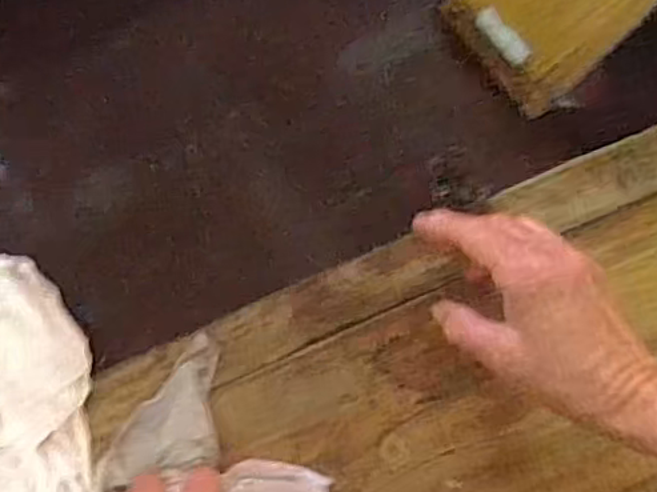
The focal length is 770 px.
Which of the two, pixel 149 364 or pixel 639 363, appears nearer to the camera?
pixel 639 363

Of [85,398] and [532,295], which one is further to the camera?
[85,398]

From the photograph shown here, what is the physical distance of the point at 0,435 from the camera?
1.414ft

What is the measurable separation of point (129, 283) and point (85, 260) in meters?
0.036

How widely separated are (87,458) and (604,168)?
40.1 centimetres

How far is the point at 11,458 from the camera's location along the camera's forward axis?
1.455 feet

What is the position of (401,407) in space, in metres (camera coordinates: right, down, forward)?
(0.043, 0.098, 0.487)

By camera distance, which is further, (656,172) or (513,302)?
(656,172)

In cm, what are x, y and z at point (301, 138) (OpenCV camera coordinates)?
(-2.1, -8.1, 57.5)

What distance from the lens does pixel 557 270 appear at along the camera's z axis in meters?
0.389

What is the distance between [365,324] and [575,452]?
0.467 feet

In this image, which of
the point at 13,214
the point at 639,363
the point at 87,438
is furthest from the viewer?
the point at 13,214

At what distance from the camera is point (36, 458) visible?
17.29 inches

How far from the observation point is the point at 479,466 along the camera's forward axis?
48.3 cm

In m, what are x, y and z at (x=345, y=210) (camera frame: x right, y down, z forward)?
(0.011, -0.027, 0.562)

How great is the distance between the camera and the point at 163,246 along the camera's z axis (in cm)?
55.6

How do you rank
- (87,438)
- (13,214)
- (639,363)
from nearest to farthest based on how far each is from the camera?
(639,363)
(87,438)
(13,214)

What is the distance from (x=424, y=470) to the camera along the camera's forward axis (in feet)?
1.565

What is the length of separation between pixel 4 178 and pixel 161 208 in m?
0.118

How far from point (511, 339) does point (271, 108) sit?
269mm

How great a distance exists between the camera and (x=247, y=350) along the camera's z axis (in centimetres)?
49.5

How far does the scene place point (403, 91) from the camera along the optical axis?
56.7cm

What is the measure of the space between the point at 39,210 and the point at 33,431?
0.170 meters
